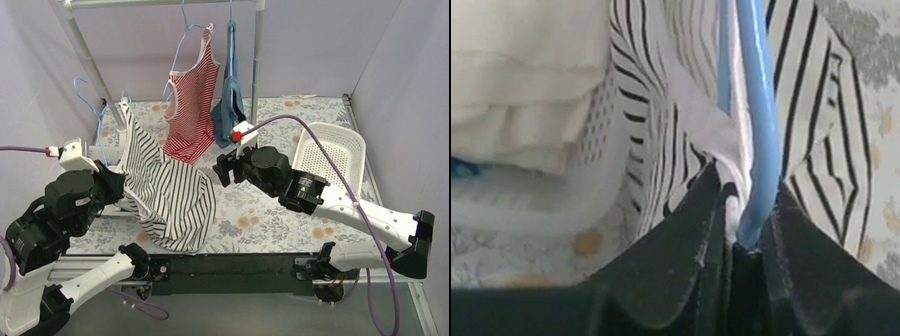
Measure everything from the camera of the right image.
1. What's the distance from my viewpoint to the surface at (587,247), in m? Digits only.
0.488
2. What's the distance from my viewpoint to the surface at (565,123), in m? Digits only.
0.455
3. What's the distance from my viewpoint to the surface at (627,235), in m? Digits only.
0.493
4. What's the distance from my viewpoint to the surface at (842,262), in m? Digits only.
0.089
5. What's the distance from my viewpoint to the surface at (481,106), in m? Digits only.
0.430
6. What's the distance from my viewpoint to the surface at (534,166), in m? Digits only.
0.457
